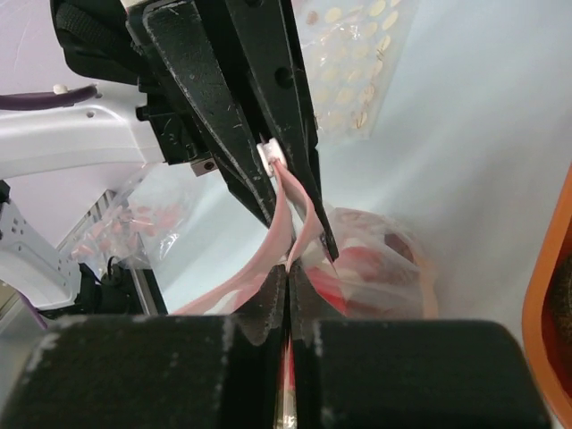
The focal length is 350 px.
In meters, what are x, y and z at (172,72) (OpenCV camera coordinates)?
(-0.046, -0.060, 0.134)

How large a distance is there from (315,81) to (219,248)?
315 mm

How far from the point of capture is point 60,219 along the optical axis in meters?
0.794

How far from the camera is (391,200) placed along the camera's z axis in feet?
1.421

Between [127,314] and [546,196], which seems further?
[127,314]

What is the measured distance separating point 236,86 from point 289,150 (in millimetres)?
40

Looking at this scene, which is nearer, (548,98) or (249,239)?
(548,98)

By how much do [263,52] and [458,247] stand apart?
0.323m

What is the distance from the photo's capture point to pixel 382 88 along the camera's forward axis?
49.4 centimetres

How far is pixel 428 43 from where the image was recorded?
1.575 ft

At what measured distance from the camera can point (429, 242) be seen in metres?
0.393

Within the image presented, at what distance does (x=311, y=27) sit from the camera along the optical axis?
616mm

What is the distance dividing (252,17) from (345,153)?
374mm

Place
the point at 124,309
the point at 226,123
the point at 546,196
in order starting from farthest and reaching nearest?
the point at 124,309 → the point at 546,196 → the point at 226,123

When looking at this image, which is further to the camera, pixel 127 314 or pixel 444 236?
pixel 127 314

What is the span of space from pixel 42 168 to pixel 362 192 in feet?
1.144

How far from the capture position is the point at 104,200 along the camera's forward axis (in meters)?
0.800

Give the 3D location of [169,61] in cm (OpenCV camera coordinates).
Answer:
(-4.6, -6.3, 13.1)

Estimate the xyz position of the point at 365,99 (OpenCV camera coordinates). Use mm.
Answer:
(112, -183, 503)

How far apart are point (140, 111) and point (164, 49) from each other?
0.128 metres

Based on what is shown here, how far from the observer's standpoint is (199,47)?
0.431ft

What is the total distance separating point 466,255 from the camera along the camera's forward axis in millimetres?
368

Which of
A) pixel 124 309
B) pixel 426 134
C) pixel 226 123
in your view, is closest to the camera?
pixel 226 123
